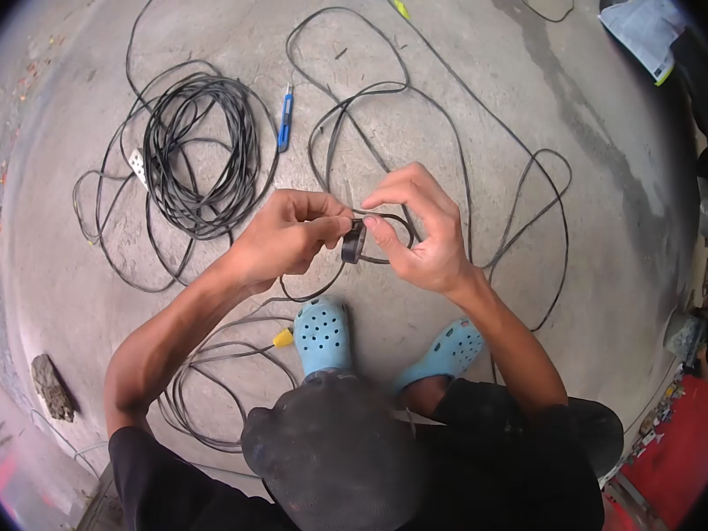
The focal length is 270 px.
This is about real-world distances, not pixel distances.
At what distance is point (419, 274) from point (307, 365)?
1.235 feet

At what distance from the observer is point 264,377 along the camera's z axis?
577 mm

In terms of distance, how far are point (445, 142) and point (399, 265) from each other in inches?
15.71

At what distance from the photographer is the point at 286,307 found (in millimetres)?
556

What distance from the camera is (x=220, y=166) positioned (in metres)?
0.482

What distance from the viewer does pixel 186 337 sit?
229mm

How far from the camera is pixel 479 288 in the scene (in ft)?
0.890

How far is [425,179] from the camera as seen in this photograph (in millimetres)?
232

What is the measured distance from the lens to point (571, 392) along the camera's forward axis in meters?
0.683

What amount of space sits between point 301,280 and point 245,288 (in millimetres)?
316

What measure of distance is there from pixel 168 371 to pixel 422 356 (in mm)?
521

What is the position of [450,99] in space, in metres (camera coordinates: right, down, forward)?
(0.216, -0.367, 0.494)

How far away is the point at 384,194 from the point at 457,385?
0.434m

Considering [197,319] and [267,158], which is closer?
[197,319]

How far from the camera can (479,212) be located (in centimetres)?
55.1

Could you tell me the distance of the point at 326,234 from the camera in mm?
246

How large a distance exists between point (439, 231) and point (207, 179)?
18.93 inches

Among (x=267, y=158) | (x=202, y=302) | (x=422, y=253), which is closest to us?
(x=202, y=302)

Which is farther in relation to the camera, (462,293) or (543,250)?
(543,250)

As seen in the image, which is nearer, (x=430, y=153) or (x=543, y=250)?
(x=430, y=153)

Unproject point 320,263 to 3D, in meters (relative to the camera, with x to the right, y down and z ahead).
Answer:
(-0.067, -0.005, 0.548)

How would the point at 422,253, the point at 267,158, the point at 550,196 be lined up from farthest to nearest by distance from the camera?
the point at 550,196 > the point at 267,158 > the point at 422,253

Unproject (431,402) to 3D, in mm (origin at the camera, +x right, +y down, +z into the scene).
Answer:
(159, 277, 487)
